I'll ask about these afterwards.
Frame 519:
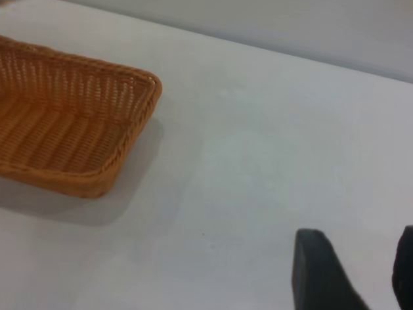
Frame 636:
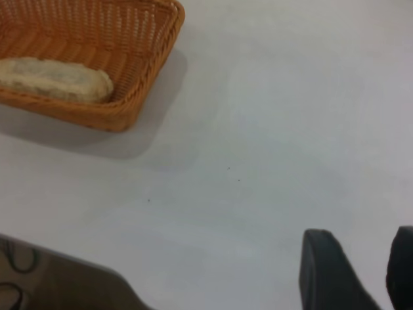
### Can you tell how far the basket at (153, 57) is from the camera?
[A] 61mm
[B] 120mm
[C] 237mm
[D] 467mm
[D]

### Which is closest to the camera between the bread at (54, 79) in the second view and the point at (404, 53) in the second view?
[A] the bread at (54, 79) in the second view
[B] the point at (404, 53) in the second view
[A]

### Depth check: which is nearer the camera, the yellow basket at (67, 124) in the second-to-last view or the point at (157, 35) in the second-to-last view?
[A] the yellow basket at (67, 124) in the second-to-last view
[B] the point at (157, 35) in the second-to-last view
[A]

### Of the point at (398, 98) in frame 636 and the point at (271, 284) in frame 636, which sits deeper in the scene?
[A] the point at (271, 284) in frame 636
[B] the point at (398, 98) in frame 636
[B]

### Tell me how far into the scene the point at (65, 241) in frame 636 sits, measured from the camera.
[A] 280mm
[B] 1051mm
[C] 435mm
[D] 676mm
[C]

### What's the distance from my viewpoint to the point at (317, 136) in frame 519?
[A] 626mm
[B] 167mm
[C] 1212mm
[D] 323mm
[A]

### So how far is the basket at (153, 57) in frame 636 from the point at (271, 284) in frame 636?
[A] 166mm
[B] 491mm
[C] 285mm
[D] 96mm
[C]

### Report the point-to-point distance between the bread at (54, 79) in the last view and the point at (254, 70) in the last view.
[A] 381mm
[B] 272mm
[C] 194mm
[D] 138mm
[B]

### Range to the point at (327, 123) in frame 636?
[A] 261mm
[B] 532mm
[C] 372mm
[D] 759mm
[B]

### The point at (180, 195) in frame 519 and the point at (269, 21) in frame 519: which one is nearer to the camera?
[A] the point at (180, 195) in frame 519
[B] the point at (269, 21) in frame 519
[A]

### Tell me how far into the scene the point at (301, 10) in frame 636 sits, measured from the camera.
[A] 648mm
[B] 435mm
[A]

